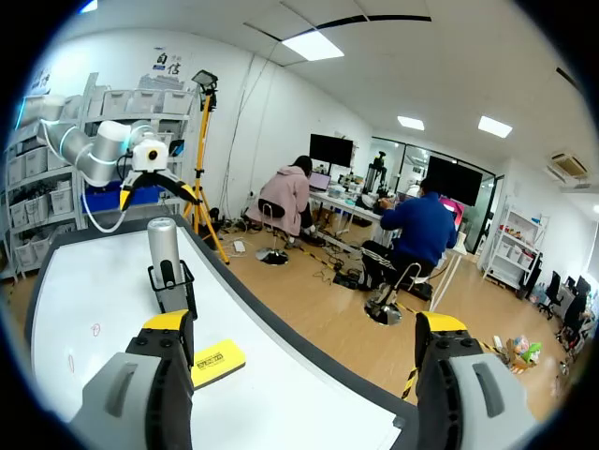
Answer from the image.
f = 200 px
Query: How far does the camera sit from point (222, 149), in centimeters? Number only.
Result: 242
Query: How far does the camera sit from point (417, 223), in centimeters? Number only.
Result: 119
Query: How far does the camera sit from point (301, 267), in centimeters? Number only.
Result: 210
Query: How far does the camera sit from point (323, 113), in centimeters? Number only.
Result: 357
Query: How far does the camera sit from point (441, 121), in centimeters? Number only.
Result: 284
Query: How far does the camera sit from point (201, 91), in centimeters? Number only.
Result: 143
